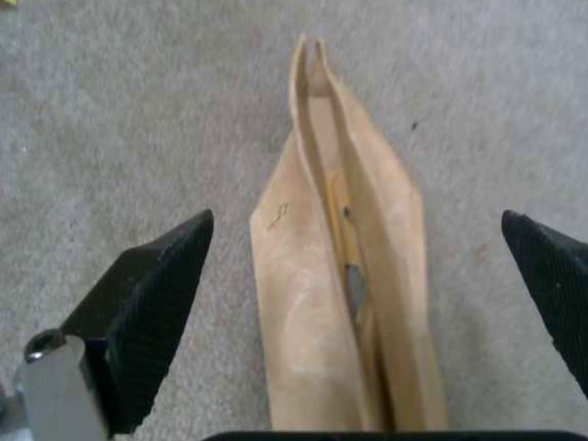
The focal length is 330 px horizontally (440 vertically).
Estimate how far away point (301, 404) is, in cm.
17.5
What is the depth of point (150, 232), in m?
0.188
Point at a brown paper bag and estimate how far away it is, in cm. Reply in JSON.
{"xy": [337, 232], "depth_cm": 20.8}
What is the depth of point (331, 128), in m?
0.230
